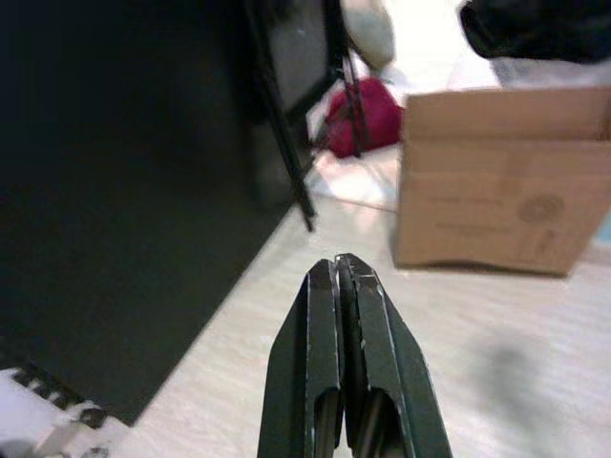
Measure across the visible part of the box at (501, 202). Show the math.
Actual size: about 40.9 cm
Edges: (501, 90), (501, 268)
Apparent size = 268 - 90 = 178 px
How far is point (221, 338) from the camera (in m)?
0.948
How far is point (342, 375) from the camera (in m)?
0.070
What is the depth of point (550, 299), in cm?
90.3
